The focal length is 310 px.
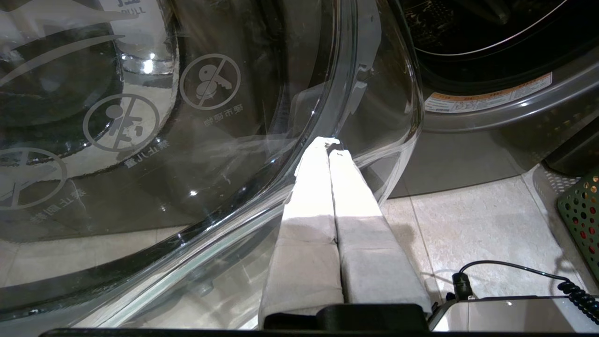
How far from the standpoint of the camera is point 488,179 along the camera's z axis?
84.1 cm

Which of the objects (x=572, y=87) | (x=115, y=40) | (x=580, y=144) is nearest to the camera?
(x=115, y=40)

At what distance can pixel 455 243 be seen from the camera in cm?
78.2

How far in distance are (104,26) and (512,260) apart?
3.089 ft

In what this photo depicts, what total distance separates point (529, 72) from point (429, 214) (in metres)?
0.408

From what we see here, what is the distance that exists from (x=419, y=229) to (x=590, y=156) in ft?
1.598

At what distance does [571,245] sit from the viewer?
76.7 cm

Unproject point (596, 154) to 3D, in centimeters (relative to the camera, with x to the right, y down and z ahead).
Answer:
(77.2, -4.5, 78.1)

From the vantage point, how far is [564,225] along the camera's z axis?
79.3 centimetres

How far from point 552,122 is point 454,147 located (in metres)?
0.216

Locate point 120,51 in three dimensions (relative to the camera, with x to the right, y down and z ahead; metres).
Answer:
(-0.215, -0.146, 0.368)

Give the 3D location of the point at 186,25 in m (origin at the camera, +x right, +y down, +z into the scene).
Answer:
(-0.134, -0.174, 0.363)

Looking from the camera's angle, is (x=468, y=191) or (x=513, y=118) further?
(x=468, y=191)

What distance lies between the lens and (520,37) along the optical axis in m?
0.575

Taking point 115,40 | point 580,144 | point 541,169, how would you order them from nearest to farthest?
1. point 115,40
2. point 580,144
3. point 541,169

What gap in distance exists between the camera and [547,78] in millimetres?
564

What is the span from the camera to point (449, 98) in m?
0.570

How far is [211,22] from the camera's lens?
1.216 feet

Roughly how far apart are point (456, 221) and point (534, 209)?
0.742 feet

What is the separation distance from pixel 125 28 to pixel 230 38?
12.0 cm

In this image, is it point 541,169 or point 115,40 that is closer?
point 115,40

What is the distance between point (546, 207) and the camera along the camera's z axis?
32.50 inches
